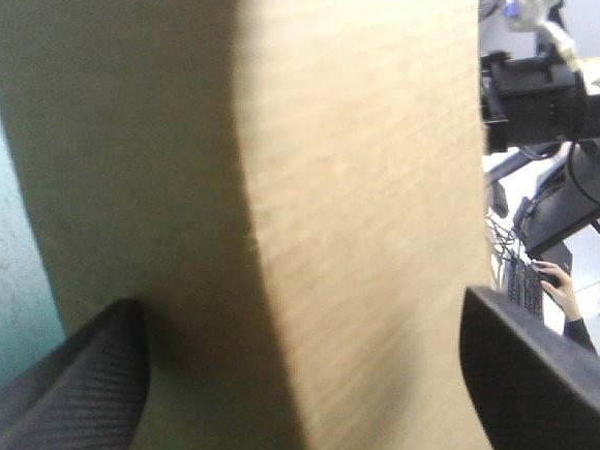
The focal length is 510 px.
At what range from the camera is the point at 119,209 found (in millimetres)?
113

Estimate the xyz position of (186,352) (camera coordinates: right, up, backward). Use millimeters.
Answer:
(-25, -28, -116)

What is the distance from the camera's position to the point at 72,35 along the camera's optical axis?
0.10 m

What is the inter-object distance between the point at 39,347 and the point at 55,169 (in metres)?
0.29

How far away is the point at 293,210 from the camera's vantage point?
0.10 meters

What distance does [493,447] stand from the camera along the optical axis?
10.8 centimetres

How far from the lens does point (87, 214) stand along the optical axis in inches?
4.78

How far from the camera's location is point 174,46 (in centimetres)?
8.9

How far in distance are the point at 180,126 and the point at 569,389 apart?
7.7cm

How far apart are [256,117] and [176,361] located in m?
0.06

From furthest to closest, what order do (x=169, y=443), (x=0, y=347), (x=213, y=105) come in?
(x=0, y=347), (x=169, y=443), (x=213, y=105)

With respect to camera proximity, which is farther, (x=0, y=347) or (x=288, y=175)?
(x=0, y=347)

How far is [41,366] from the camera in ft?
0.29

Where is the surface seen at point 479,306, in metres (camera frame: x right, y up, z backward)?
(0.037, -0.017, -0.108)

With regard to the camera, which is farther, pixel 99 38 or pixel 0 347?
pixel 0 347

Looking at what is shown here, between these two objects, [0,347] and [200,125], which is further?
[0,347]

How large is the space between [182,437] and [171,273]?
4.7 centimetres

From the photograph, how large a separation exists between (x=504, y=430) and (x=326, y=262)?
4.6 cm

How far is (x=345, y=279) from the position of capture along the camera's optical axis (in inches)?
4.40

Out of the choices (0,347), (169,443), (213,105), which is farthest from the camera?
(0,347)

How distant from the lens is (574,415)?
0.08 metres

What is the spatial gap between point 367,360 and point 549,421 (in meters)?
0.04

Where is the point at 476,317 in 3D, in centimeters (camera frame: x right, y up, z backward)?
(3.7, -1.9, -11.0)
